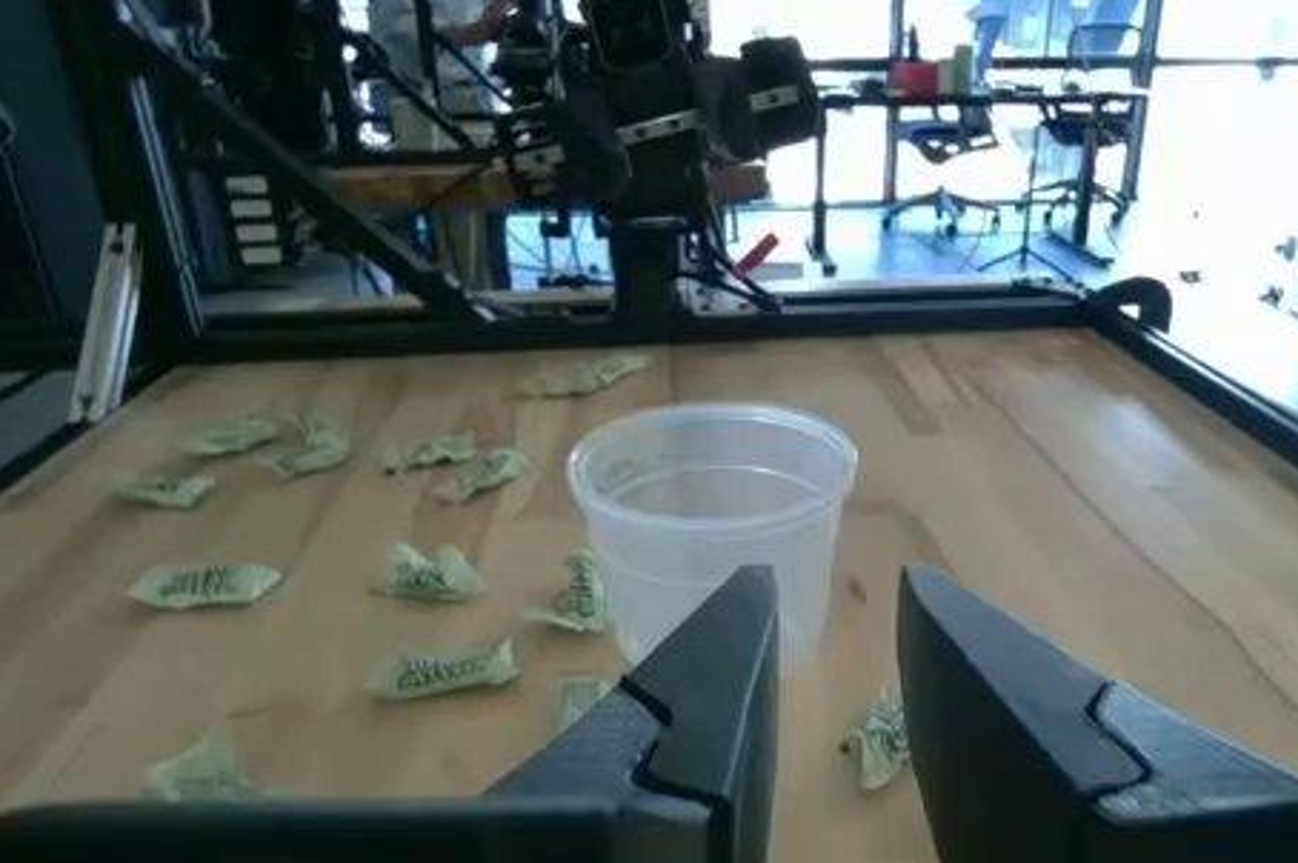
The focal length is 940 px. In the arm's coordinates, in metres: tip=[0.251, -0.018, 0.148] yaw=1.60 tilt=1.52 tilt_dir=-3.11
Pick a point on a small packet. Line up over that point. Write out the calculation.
Small packet: pixel (181, 587)
Where the gripper would land: below the picture
Gap right in the picture: about -0.283 m
Gap up in the picture: about 0.264 m
Picture right, in the arm's axes = (cos(yaw), sin(yaw)) = (cos(1.60), sin(1.60)) = (-0.029, 1.000)
Picture up, in the arm's axes = (-sin(yaw), cos(yaw)) = (-1.000, -0.029)
Move = gap right * picture right + gap up * picture up = -0.283 * (-0.029, 1.000) + 0.264 * (-1.000, -0.029) = (-0.256, -0.291) m
Target = tip + move = (0.251, -0.018) + (-0.256, -0.291) = (-0.005, -0.309) m
Length of the move = sqrt((-0.256)^2 + (-0.291)^2) = 0.388 m
Lined up before moving (within 0.02 m)? 0.388 >= 0.02, so no
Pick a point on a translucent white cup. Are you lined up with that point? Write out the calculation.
Translucent white cup: pixel (707, 481)
Where the gripper would land: below the picture
Gap right in the picture: about -0.042 m
Gap up in the picture: about 0.263 m
Picture right, in the arm's axes = (cos(yaw), sin(yaw)) = (cos(1.60), sin(1.60)) = (-0.029, 1.000)
Picture up, in the arm's axes = (-sin(yaw), cos(yaw)) = (-1.000, -0.029)
Move = gap right * picture right + gap up * picture up = -0.042 * (-0.029, 1.000) + 0.263 * (-1.000, -0.029) = (-0.262, -0.050) m
Target = tip + move = (0.251, -0.018) + (-0.262, -0.050) = (-0.011, -0.068) m
Length of the move = sqrt((-0.262)^2 + (-0.050)^2) = 0.267 m
Lined up (within 0.02 m)? 0.267 >= 0.02, so no
